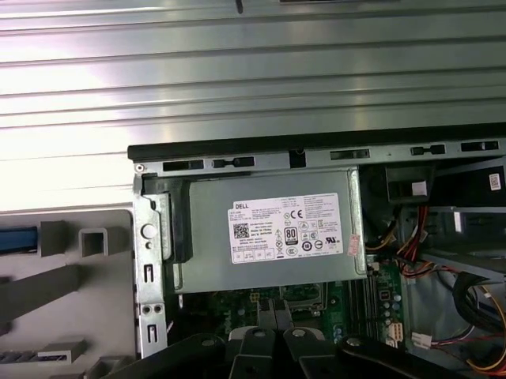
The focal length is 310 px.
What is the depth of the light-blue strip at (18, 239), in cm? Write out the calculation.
True size ≈ 2.5 cm
Edge pixels: (18, 228), (19, 253)
Apparent size = √((19 - 18)² + (253 - 228)²) = 25 px
Distance = focal length × true size / apparent size = 310 × 2.5 / 25 = 31.0 cm
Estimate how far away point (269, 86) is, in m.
0.38
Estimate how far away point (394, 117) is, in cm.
38.7
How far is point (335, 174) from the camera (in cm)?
21.8
